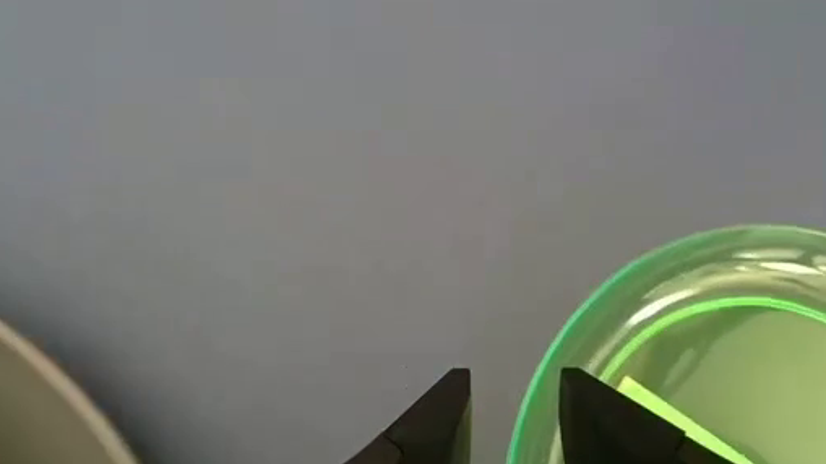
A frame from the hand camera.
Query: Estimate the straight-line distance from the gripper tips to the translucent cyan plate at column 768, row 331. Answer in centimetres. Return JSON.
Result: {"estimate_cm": 9}
